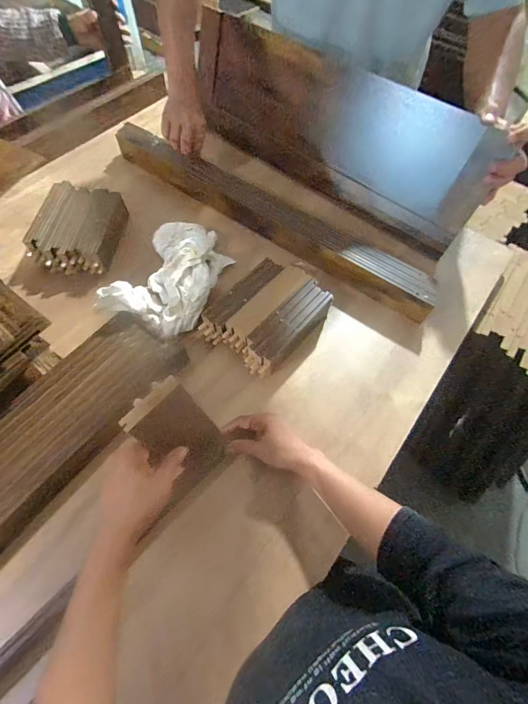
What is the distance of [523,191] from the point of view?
35.09 inches

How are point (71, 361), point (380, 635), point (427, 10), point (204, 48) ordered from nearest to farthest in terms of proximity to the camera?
point (380, 635) < point (71, 361) < point (427, 10) < point (204, 48)

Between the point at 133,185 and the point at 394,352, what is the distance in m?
0.765

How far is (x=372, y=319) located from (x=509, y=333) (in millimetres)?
299

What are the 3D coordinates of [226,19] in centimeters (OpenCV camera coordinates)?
(-8.6, -76.7, 76.0)

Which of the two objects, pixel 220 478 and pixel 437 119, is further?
pixel 437 119

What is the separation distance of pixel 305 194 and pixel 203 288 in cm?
45.5

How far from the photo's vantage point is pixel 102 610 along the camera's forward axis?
0.945 feet

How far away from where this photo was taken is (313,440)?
537 mm

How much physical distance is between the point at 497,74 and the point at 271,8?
503mm

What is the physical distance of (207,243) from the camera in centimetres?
61.9

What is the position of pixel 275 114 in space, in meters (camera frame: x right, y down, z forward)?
(0.029, -0.596, 0.829)

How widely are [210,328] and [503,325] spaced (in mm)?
628

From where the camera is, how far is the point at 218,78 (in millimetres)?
838

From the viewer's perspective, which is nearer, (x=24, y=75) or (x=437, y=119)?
(x=437, y=119)

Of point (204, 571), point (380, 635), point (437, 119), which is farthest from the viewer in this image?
point (437, 119)

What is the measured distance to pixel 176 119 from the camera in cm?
70.2

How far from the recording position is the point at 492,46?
2.204 ft

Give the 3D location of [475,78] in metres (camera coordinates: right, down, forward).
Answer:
(0.445, -0.575, 0.693)

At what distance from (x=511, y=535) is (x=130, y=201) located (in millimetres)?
1775

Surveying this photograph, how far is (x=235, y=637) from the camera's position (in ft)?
1.434

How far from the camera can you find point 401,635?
256 millimetres

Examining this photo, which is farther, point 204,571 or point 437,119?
point 437,119
